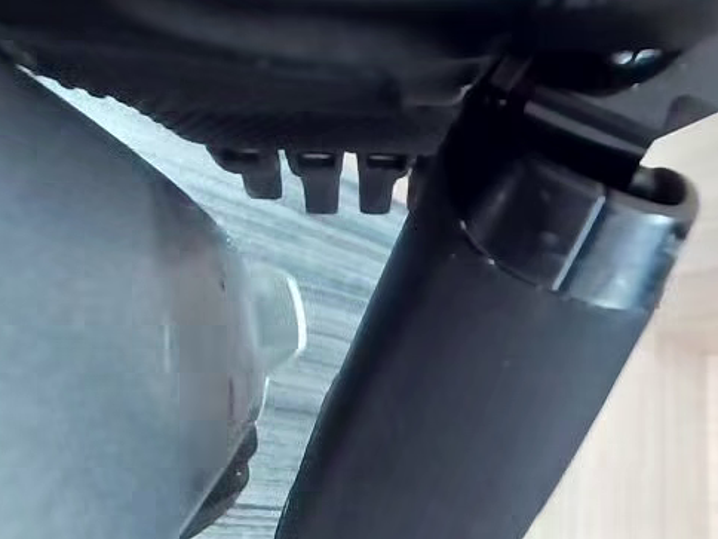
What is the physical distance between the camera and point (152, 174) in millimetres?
100

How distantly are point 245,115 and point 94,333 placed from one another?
4.2 cm

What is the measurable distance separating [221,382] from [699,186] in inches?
15.21

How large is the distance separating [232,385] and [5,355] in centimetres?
5.6

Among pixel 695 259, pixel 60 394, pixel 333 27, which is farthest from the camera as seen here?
pixel 695 259

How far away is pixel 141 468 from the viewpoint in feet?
0.261

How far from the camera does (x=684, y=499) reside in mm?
601

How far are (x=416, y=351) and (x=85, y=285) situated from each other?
0.056 metres

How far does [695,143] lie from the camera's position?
304 mm

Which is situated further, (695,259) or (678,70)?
(695,259)

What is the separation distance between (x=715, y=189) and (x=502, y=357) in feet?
1.298

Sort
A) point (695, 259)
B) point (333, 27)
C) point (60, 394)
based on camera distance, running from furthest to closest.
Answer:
point (695, 259) > point (60, 394) > point (333, 27)

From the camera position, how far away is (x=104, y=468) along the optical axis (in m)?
0.072

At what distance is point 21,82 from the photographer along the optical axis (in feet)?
0.228

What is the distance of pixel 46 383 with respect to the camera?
0.214 feet

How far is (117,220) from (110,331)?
2.0 cm

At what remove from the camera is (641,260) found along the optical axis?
0.129 ft

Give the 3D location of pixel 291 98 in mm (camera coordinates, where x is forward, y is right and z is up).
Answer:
(60, -9, 23)

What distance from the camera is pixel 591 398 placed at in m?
0.045

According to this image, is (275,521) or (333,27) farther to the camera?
(275,521)

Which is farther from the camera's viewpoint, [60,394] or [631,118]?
[60,394]

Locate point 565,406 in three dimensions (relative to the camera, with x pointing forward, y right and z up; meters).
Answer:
(0.044, 0.021, -0.014)

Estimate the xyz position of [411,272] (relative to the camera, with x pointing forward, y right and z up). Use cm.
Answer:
(4.9, 0.6, 0.0)
